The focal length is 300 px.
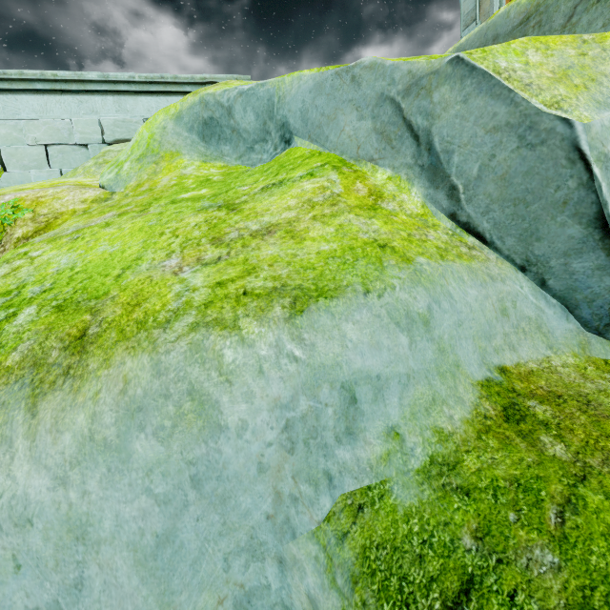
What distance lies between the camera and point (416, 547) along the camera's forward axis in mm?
1024

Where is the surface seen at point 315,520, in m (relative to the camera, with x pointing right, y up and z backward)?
(0.04, -0.82, -1.17)

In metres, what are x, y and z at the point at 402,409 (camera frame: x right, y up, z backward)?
(0.41, -0.43, -1.27)

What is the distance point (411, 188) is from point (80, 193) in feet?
12.0

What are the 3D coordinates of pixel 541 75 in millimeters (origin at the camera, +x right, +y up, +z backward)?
(1288, 1247, -1659)

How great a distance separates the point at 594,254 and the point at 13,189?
6.23m

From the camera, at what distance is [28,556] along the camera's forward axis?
3.43ft

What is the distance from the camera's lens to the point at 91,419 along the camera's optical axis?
3.66 ft

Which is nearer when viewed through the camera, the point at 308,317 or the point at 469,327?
the point at 308,317

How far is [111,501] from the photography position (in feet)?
3.50

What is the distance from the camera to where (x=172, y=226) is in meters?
2.12

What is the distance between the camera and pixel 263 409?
1.12 meters

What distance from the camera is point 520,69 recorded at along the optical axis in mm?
1711

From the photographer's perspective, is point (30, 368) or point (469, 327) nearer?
point (30, 368)

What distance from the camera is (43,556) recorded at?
1048 millimetres

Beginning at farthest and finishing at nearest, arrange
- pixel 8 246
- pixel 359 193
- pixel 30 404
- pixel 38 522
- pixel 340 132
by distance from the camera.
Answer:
1. pixel 8 246
2. pixel 340 132
3. pixel 359 193
4. pixel 30 404
5. pixel 38 522

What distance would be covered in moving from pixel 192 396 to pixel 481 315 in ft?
4.73

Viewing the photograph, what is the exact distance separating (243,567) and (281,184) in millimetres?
2345

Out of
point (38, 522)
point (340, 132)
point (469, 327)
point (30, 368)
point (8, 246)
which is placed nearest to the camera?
point (38, 522)

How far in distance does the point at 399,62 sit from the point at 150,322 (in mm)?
2456

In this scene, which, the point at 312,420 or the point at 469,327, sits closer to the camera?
the point at 312,420

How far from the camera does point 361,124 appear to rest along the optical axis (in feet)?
8.27

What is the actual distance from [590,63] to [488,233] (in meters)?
1.00
